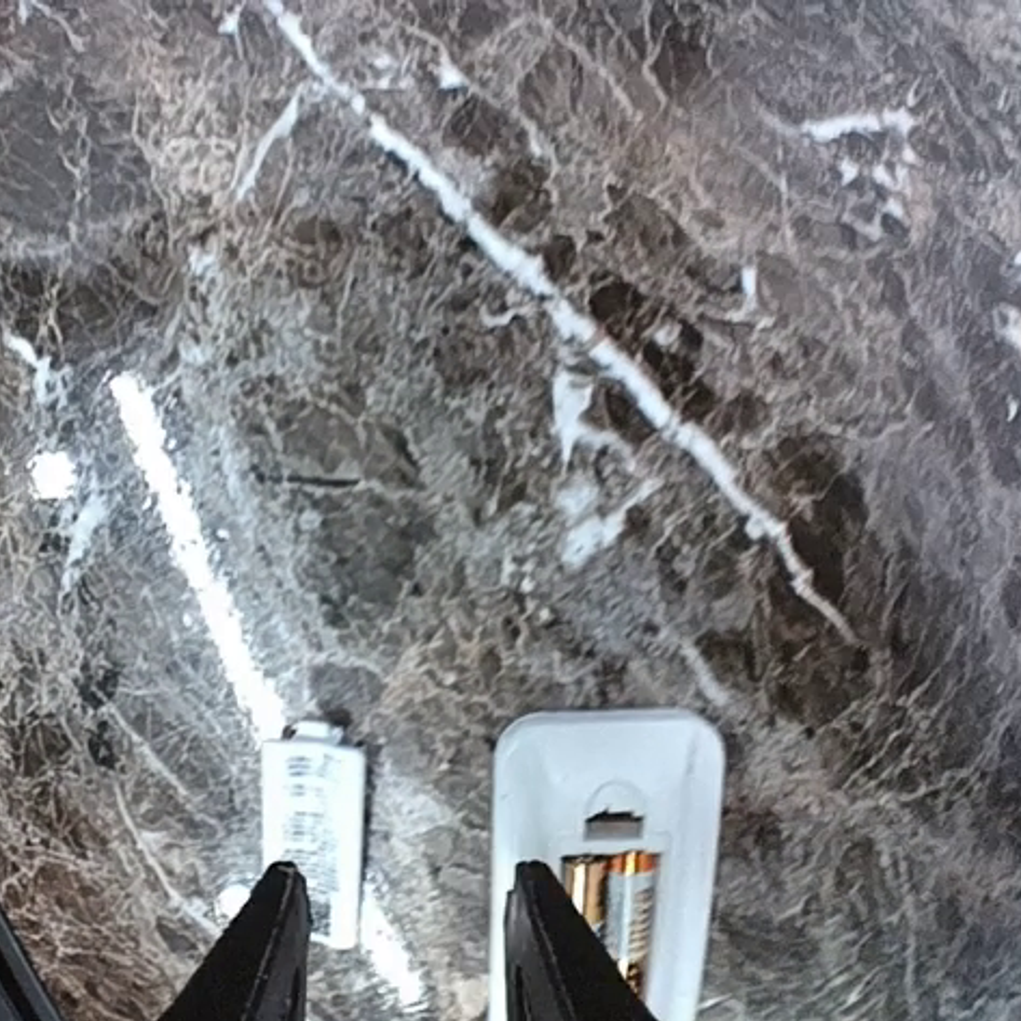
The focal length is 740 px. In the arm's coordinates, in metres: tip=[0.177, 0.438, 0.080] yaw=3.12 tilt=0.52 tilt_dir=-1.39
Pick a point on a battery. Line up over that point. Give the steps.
Battery: at (631, 883)
Going straight down, the gripper lands at: (447, 765)
Error right in the image ≈ 0.039 m
Error up in the image ≈ -0.021 m
Image right, in the arm's axes = (cos(yaw), sin(yaw)) = (cos(3.12), sin(3.12)) = (-1.000, 0.022)
Image up, in the arm's axes = (-sin(yaw), cos(yaw)) = (-0.022, -1.000)
Move = error right × image right + error up × image up = 0.039 × (-1.000, 0.022) + (-0.021) × (-0.022, -1.000) = (-0.039, 0.022) m
New position = tip + move = (0.177, 0.438) + (-0.039, 0.022) = (0.138, 0.460) m
Length of the move = √((-0.039)² + 0.022²) = 0.045 m
Lined up already (within 0.02 m)? 0.045 ≥ 0.02, so no
